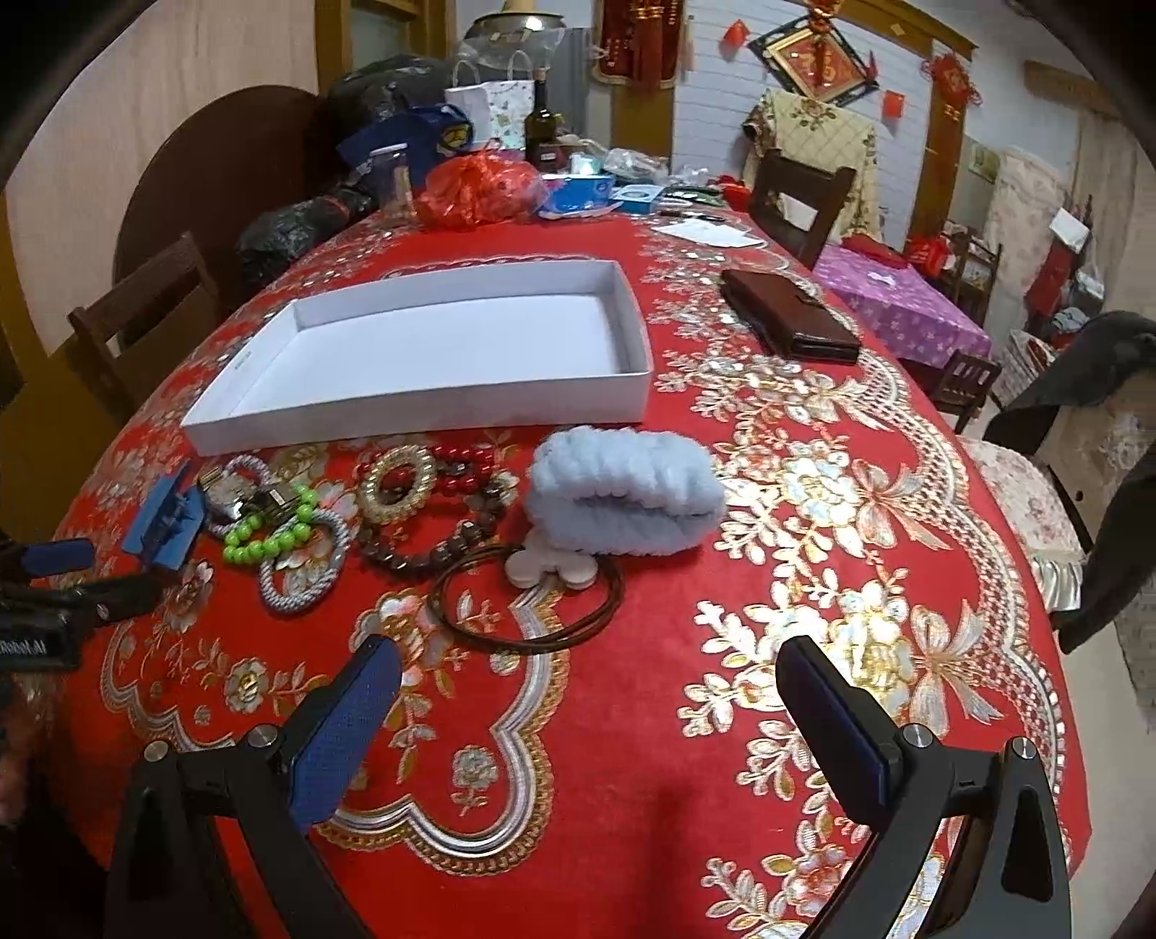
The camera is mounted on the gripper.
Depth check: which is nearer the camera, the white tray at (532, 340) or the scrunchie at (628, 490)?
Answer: The scrunchie
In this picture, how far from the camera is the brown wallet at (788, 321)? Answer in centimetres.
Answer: Around 31.8 centimetres
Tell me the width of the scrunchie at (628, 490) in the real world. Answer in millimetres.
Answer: Around 52 millimetres
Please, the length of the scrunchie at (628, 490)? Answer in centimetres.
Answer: Around 7.8 centimetres
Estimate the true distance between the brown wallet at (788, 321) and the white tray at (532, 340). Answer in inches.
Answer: Around 8.3 inches
